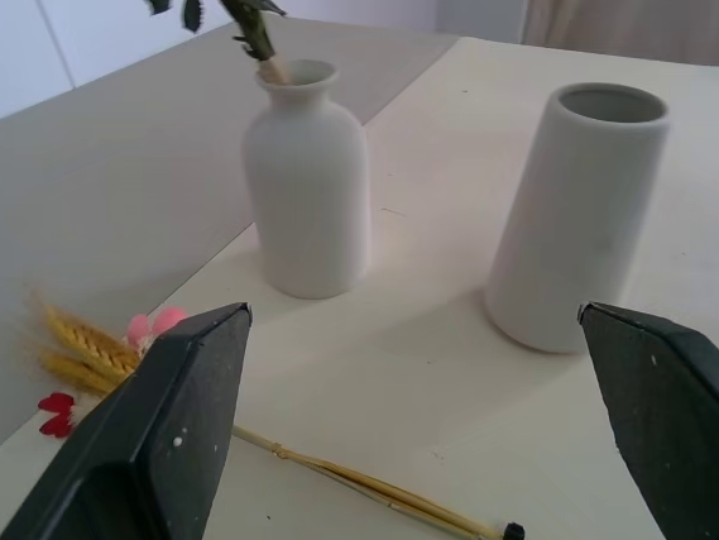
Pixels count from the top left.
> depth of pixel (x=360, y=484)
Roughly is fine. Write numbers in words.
Two hundred thirty-six millimetres
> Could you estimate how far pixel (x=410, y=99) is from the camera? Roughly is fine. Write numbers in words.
Six hundred twelve millimetres
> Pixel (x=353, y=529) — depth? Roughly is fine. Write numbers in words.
Two hundred twenty-eight millimetres
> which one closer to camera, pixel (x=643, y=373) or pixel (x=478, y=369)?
Pixel (x=643, y=373)
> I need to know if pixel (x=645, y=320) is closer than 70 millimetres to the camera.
No
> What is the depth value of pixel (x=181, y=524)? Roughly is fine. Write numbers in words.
Sixty-five millimetres
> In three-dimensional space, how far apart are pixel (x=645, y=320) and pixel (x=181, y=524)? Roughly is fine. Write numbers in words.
Seventy-nine millimetres
